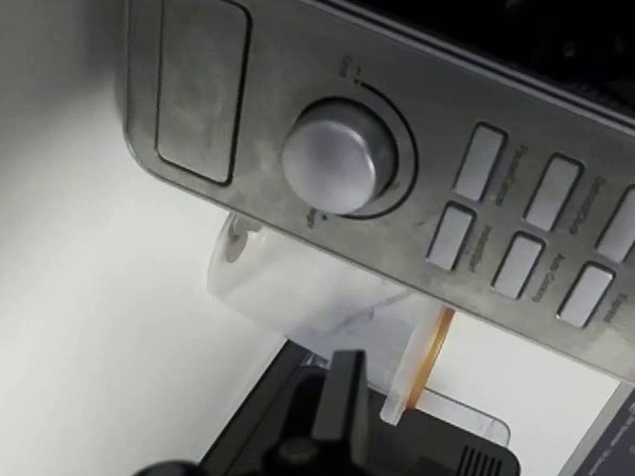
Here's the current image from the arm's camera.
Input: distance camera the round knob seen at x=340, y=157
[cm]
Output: 21.7 centimetres
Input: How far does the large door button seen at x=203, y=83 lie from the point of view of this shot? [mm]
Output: 239 millimetres
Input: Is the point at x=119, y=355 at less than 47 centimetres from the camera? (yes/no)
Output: yes
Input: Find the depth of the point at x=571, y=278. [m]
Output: 0.216 metres
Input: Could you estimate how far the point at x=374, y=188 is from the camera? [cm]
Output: 21.8 centimetres
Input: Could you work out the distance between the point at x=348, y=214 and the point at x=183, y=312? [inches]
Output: 8.0 inches
